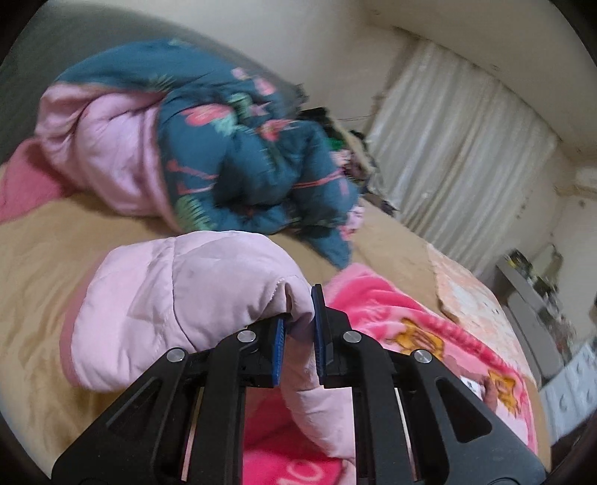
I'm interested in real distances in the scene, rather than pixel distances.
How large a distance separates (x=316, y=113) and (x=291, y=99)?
32.8 centimetres

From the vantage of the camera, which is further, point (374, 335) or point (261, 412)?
point (374, 335)

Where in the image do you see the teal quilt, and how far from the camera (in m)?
[231,149], 0.489 m

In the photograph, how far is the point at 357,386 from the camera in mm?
58

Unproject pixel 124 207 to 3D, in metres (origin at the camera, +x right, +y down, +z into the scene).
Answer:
(-0.396, -0.068, 0.411)

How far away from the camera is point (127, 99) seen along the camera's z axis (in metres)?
0.342

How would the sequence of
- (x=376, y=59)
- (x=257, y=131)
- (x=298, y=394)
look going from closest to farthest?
(x=298, y=394), (x=257, y=131), (x=376, y=59)

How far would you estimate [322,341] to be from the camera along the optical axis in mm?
76

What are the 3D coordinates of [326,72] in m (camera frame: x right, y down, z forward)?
(0.317, -1.866, 2.095)

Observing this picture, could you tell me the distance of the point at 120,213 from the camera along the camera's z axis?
426mm

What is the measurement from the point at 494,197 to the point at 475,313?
2.024 m

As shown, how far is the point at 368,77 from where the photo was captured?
2247 millimetres

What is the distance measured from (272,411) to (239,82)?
2.407 feet

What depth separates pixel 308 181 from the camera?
607mm

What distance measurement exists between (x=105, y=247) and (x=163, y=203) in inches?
6.28

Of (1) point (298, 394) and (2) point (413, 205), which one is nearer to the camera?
(1) point (298, 394)

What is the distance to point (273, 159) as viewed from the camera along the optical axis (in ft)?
1.820

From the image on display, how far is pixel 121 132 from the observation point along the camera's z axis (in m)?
0.353
